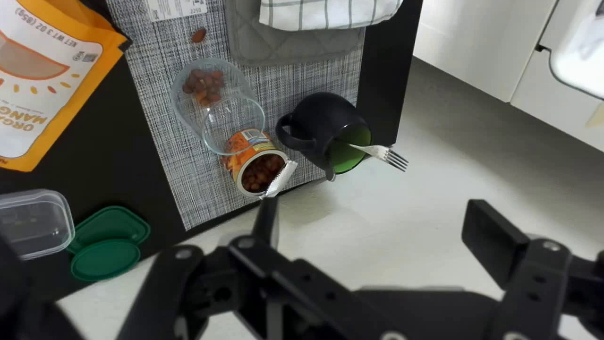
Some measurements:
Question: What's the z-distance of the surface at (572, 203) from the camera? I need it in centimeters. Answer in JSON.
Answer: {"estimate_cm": 64.0}

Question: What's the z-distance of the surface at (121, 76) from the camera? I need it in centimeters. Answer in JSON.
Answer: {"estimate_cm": 37.8}

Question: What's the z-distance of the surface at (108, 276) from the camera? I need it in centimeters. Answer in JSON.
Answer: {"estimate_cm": 53.3}

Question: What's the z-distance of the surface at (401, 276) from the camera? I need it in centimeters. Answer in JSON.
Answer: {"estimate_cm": 53.4}

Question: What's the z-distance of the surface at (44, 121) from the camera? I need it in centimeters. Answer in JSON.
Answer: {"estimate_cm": 35.8}

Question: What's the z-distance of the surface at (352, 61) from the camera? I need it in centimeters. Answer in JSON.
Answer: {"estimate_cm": 53.9}

